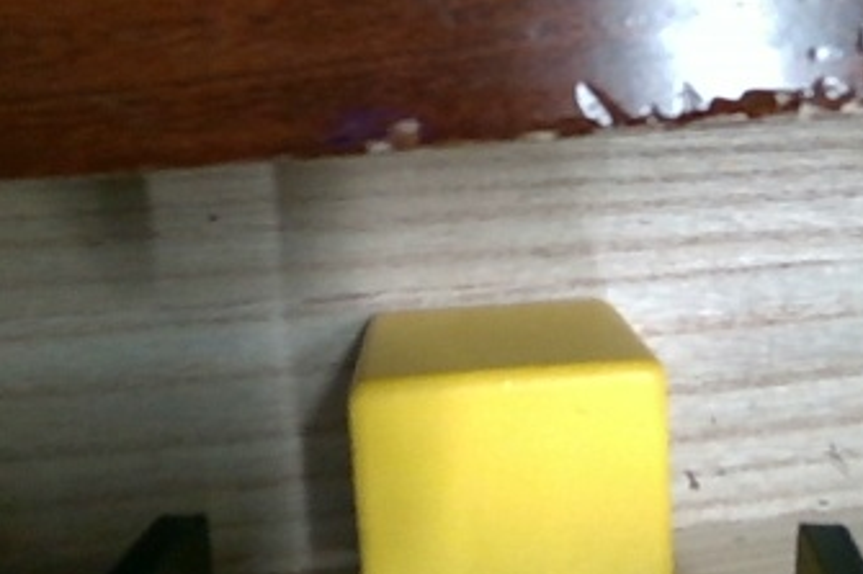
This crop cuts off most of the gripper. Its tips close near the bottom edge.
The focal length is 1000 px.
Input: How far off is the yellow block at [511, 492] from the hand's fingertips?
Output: 0.7 in.
